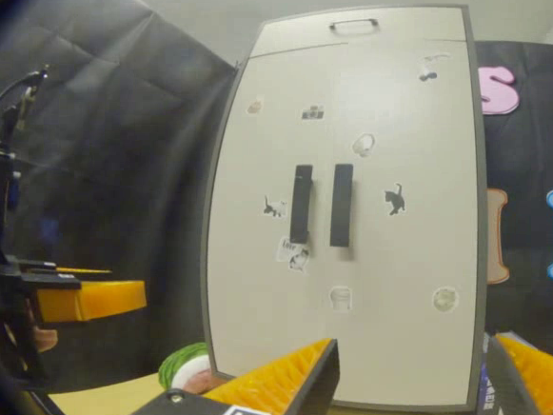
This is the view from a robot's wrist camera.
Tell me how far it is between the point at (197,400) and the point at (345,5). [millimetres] ~2158 mm
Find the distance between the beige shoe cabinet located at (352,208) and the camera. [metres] The camera is 0.492 m from the beige shoe cabinet located at (352,208).
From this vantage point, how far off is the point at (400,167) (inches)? That's 18.4 in.
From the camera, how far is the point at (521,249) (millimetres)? 640 mm.
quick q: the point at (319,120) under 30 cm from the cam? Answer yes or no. No
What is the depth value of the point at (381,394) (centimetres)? It's about 40.8 cm away.
